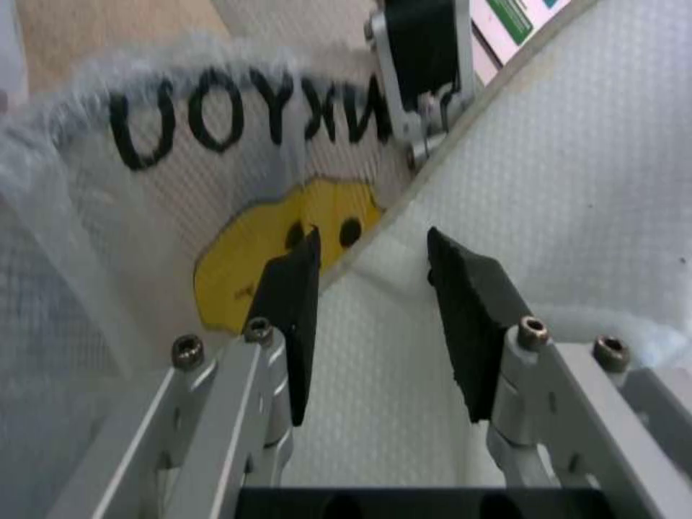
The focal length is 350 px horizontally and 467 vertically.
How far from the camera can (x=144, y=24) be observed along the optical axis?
0.710 metres
